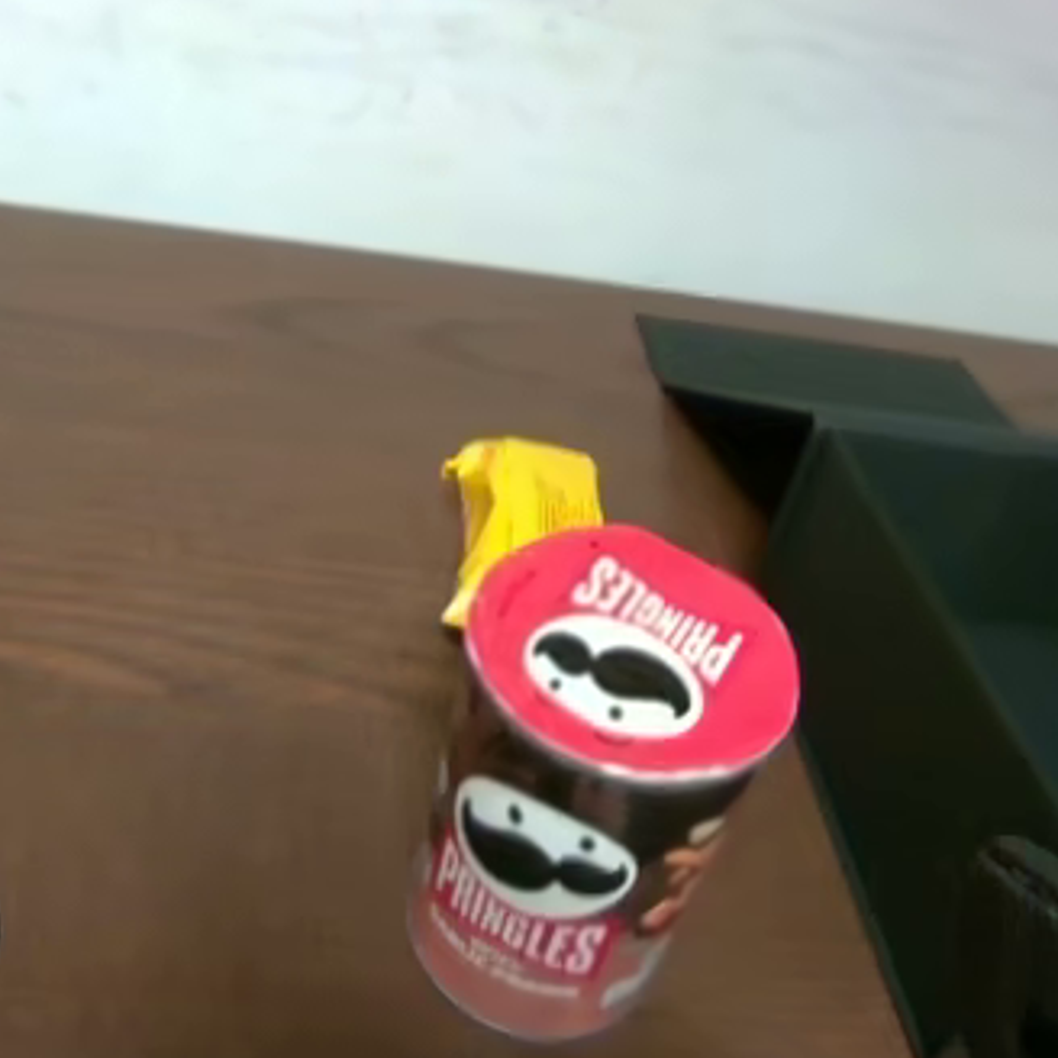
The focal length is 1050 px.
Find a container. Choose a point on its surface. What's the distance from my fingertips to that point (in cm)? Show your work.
Where the fingertips would meet: pixel (455, 886), depth ≈ 9.5 cm
Container: pixel (627, 701), depth ≈ 20.5 cm
Forward = object depth - fingertip depth = 20.5 - 9.5 = 11.0 cm
Right of the fingertips ≈ 3.2 cm
Down from the fingertips ≈ 0.3 cm
Straight-line distance = √(forward² + right² + down²) = √(11.0² + 3.2² + 0.3²) = 11.5 cm
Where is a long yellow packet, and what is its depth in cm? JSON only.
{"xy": [527, 482], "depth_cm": 38.2}
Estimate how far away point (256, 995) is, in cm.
24.7
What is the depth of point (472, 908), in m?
0.229
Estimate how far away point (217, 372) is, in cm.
47.1
